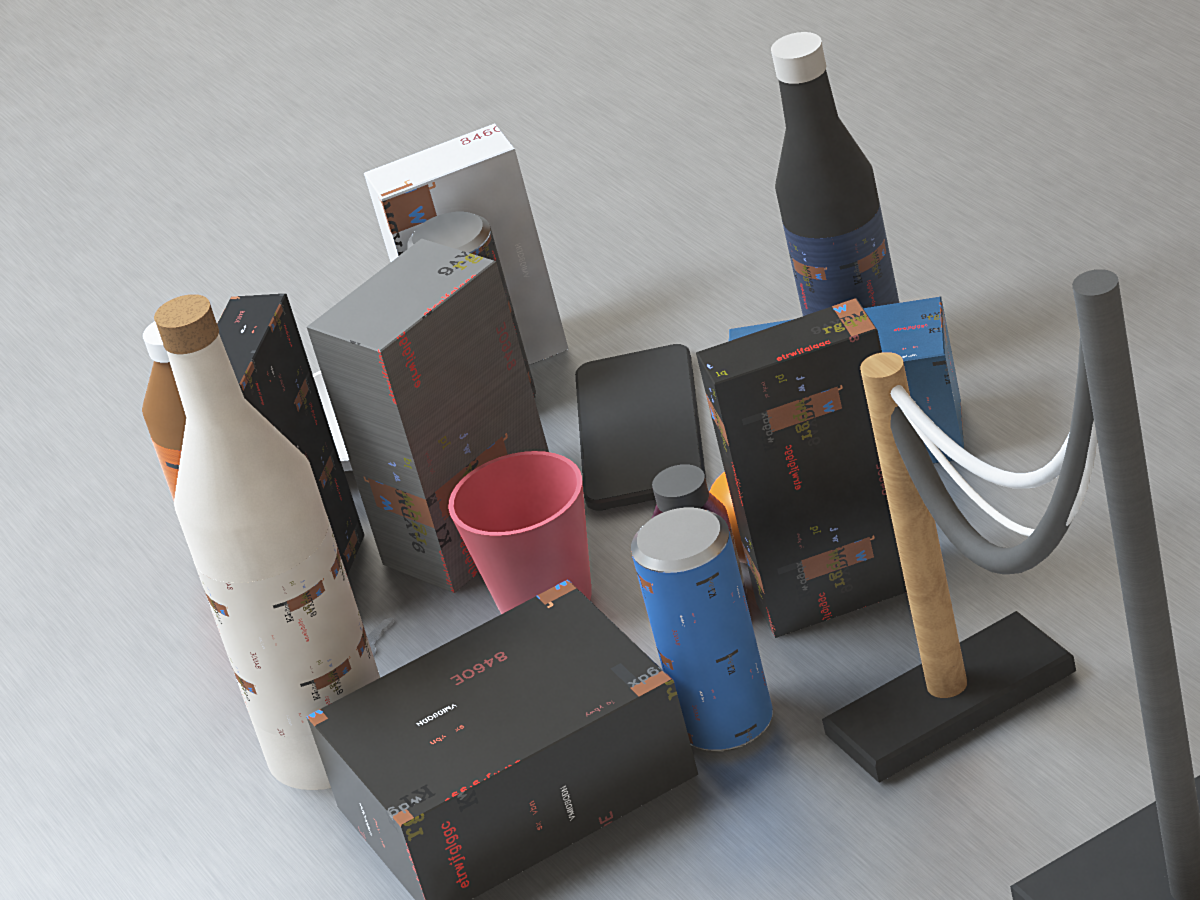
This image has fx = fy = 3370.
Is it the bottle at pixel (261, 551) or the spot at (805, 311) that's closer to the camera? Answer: the bottle at pixel (261, 551)
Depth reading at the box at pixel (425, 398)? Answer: 194 cm
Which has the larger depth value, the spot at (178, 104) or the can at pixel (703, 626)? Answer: the spot at (178, 104)
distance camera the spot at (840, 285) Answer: 204 cm
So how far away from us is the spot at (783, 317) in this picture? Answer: 217 cm
